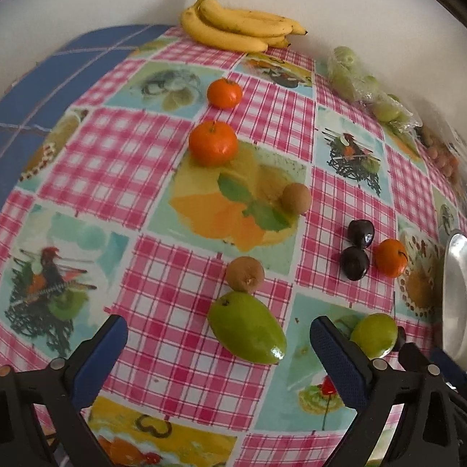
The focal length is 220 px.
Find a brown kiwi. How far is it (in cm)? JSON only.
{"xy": [245, 273], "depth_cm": 13.7}
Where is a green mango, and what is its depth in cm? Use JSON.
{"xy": [242, 324], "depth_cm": 11.8}
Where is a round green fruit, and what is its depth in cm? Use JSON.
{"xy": [375, 334], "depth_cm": 12.8}
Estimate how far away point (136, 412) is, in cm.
12.0
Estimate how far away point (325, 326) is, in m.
0.090
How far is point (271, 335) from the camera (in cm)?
12.1
